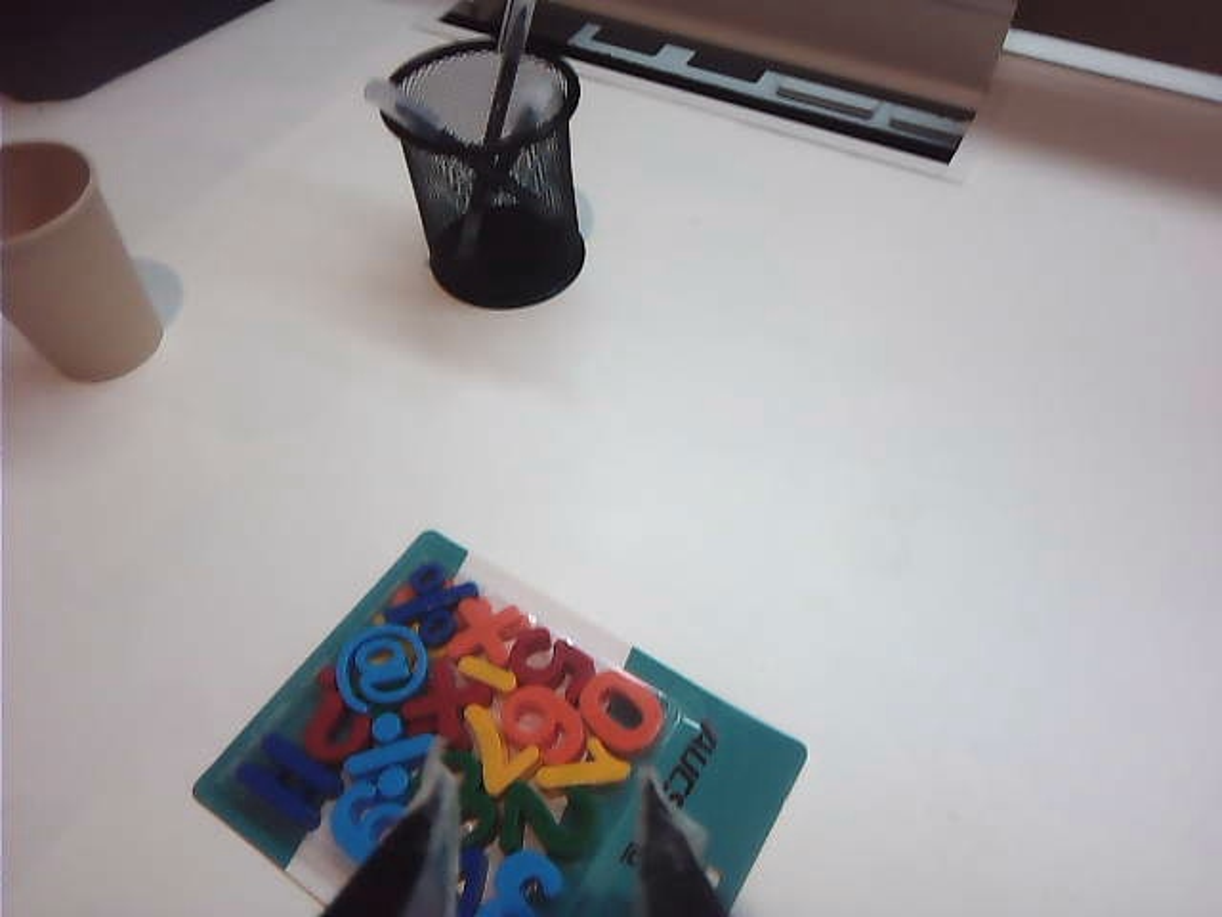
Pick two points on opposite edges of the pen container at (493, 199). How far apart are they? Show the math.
Physical span ≈ 12.5 cm
Edge pixels: (479, 42), (488, 305)
Span in the image = √((488 - 479)² + (305 - 42)²) = 263 px
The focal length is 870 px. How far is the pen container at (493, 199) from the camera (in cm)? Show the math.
Depth = focal length · physical span / span in the image = 870 · 12.5 / 263 = 41.3 cm
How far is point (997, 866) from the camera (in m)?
0.29
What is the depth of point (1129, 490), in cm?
37.4
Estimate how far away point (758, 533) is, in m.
0.36
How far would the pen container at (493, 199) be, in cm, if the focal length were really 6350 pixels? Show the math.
Depth = focal length · physical span / span in the image = 6350 · 12.5 / 263 = 301.8 cm
